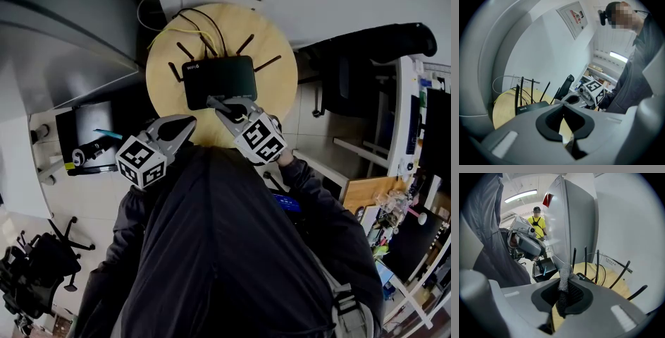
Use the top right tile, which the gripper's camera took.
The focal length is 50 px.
From this vantage point, how far off is the router seen at (531, 106)? [cm] Round it.

25

Pick the nearer of pixel (562, 45) and pixel (518, 70).

pixel (518, 70)

How much more distant than pixel (526, 58) is pixel (584, 70)? [cm] Round it.

152

